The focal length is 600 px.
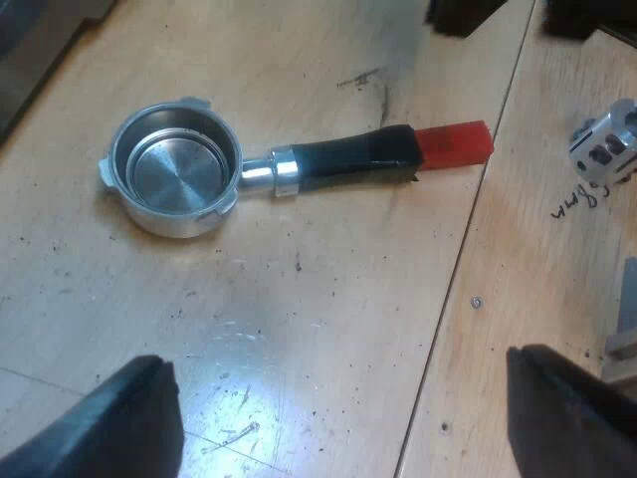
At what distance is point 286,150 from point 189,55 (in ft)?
0.295

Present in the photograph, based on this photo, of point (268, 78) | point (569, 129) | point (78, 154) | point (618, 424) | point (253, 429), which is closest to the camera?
point (618, 424)

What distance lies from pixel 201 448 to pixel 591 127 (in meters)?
0.293

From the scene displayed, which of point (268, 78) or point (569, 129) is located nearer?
point (268, 78)

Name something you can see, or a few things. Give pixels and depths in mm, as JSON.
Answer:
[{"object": "holder", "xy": [288, 171], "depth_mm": 313}]

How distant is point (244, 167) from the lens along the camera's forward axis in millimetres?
309

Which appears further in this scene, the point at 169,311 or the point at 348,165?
the point at 348,165

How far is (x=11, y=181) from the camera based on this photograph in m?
0.297

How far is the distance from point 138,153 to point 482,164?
20.2 cm

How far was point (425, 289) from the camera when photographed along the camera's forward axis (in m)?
0.329

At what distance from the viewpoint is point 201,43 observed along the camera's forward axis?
35.6 centimetres

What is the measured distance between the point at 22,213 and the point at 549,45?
0.355 meters

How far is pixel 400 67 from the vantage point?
38.7cm

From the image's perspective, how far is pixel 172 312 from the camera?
0.291 metres

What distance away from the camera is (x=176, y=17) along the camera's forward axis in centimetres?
35.9

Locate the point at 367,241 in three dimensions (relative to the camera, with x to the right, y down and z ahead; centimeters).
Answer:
(2.3, -0.7, 33.2)

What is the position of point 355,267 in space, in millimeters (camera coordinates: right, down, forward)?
(16, 7, 324)

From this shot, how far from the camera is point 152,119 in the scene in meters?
0.292
